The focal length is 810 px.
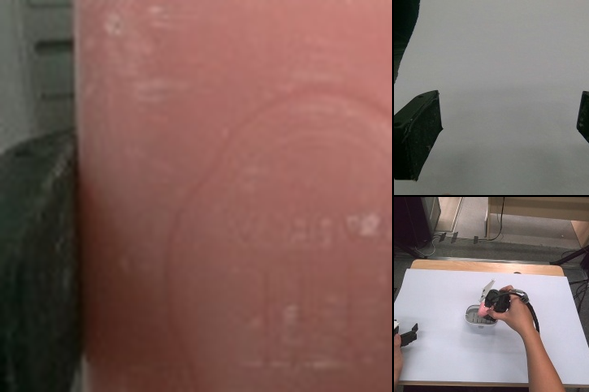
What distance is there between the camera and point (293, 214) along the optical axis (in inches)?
3.07

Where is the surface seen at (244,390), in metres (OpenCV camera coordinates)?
(0.005, 0.019, 0.080)

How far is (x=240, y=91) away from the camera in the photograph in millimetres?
78

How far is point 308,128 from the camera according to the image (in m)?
0.077

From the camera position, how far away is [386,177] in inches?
3.05

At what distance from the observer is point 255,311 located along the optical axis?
3.12 inches

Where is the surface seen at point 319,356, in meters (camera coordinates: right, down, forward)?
(0.012, 0.016, 0.079)

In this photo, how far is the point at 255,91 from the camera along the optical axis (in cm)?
7.8

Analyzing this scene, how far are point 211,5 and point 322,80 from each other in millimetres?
13

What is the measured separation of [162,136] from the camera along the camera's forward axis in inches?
3.12

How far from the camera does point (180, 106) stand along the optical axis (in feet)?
0.258

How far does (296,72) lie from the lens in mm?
78

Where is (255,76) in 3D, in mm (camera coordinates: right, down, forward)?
(6, -12, 78)
